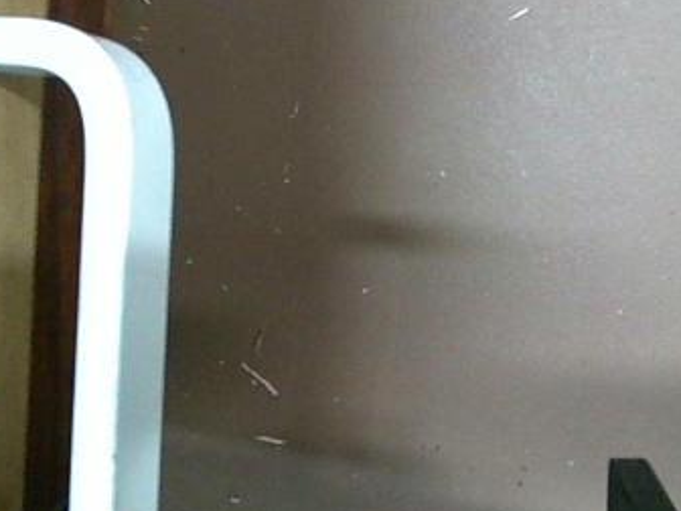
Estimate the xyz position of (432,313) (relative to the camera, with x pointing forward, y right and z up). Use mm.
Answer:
(255, 30, -18)

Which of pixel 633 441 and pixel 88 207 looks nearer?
pixel 88 207

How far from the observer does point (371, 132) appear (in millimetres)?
258

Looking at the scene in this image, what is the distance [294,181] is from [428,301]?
0.061 meters

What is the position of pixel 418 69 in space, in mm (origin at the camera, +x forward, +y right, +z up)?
(251, 25, 60)

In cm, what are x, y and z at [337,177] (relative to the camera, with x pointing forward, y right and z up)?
(26.4, -0.1, 2.6)

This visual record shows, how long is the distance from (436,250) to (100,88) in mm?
160

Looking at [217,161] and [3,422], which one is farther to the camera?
[217,161]

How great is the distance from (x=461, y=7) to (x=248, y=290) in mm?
120

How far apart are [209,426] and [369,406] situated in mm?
61

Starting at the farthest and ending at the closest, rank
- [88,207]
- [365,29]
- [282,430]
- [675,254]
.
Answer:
[282,430]
[365,29]
[675,254]
[88,207]

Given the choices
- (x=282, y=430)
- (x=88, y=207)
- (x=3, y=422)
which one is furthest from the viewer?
(x=282, y=430)

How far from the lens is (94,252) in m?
0.108

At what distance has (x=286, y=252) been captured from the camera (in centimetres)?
27.3

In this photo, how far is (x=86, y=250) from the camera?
109 millimetres

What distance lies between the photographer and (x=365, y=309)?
0.864 feet

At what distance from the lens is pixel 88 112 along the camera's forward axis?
0.107 metres

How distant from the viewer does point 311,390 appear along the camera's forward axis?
0.896 feet

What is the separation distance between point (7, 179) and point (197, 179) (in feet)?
0.509

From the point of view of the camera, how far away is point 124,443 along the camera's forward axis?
113 millimetres

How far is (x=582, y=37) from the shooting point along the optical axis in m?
0.230

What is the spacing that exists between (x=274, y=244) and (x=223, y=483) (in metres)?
0.086

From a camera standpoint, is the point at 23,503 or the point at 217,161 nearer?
the point at 23,503
